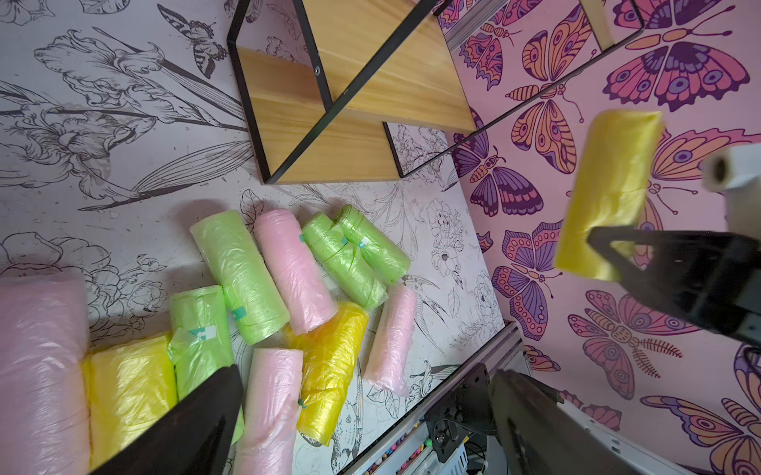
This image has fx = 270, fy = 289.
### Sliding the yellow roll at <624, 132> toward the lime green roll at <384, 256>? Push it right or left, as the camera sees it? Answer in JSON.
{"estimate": "left"}

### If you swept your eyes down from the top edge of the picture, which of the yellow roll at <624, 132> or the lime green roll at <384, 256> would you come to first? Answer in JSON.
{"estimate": "the yellow roll"}

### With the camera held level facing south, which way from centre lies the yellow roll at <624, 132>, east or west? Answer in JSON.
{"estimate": "west"}

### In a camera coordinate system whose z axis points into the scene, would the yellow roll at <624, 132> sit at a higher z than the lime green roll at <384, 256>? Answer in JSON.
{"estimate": "no"}

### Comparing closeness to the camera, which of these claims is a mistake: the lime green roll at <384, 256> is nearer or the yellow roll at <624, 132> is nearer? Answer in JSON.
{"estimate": "the lime green roll is nearer"}

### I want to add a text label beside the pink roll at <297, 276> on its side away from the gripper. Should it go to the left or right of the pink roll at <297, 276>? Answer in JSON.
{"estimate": "left"}

